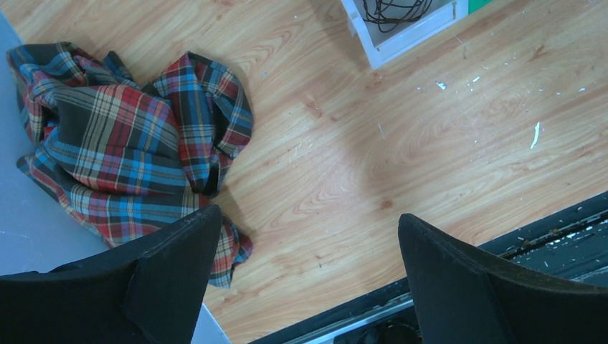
1. If the hand keeps moving straight where it points, how far until the fingertips are level with the plaid cloth located at (140, 145)? A rough figure will do. Tell me briefly.
It's 0.17 m.
2. For alignment with the plaid cloth located at (140, 145), what lateral step should the arm take? A rough figure will do. Tell me briefly.
Around 0.20 m left.
